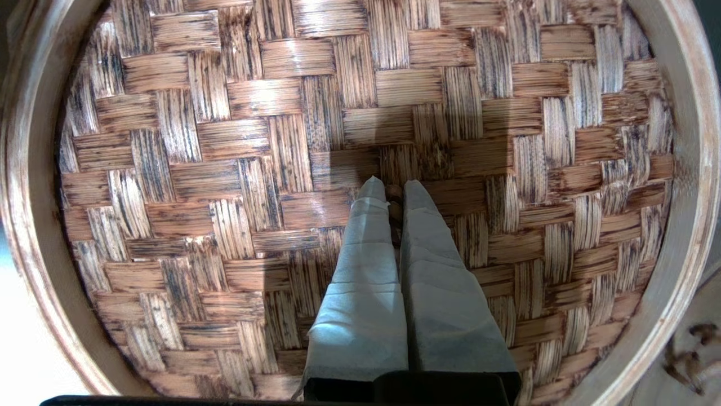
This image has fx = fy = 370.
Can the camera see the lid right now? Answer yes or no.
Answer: Yes
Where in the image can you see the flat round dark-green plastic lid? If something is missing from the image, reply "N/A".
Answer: N/A
